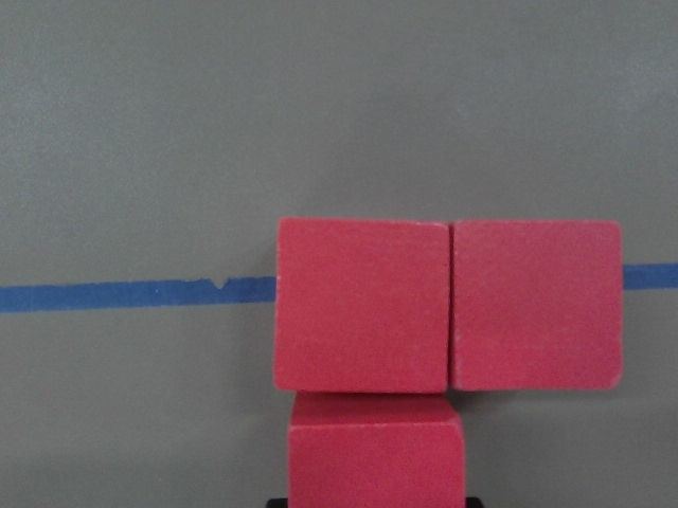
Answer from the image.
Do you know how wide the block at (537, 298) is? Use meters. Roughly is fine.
0.05 meters.
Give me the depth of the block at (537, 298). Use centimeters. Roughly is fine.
14 centimeters.
